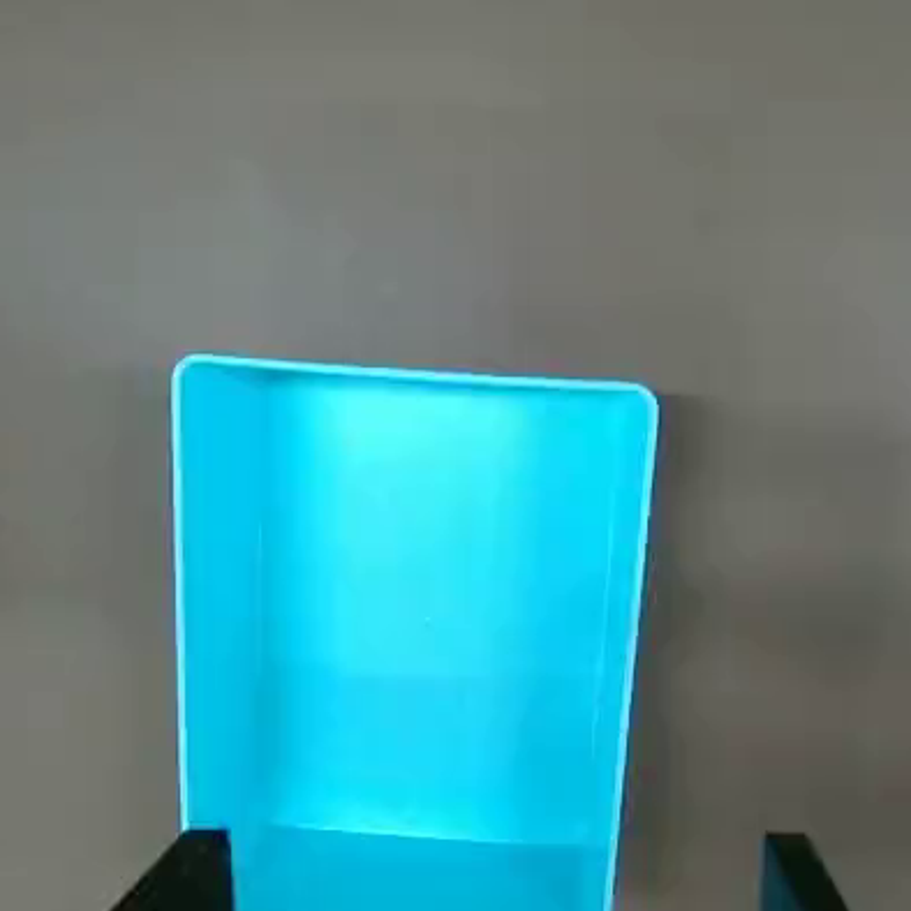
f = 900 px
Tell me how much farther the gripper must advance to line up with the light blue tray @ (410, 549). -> Looks like 40.7 cm.
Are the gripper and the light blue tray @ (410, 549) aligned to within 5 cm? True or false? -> false
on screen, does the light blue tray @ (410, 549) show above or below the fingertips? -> In the photo, the light blue tray @ (410, 549) is above the fingertips.
